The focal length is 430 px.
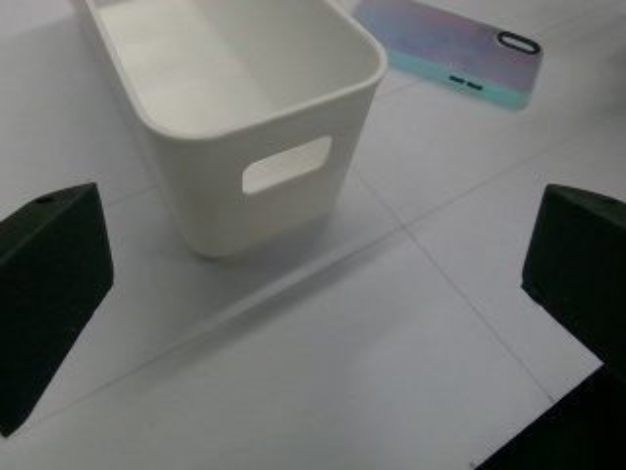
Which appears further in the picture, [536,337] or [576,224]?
[536,337]

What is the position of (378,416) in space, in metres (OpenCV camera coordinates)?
(0.028, 0.079, 0.186)

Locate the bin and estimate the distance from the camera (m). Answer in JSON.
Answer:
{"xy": [247, 96], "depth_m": 0.283}

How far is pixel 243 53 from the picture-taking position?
29.5 centimetres

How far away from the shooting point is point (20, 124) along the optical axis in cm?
25.3

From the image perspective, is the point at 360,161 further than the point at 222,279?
Yes

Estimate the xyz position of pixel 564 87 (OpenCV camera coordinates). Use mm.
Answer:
(184, -108, 320)

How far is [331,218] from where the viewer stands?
0.782ft

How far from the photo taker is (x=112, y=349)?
0.616 ft

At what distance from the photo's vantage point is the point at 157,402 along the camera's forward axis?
7.02 inches

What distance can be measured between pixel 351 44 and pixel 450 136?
12.5cm

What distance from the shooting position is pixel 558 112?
30.4cm

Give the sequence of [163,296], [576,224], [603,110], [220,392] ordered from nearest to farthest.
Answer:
1. [576,224]
2. [220,392]
3. [163,296]
4. [603,110]

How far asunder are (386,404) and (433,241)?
92 mm

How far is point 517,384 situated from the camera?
7.87 inches

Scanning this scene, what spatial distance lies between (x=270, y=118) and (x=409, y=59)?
21.2cm

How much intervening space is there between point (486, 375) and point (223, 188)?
5.75 inches

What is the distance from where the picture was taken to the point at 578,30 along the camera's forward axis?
0.361 meters
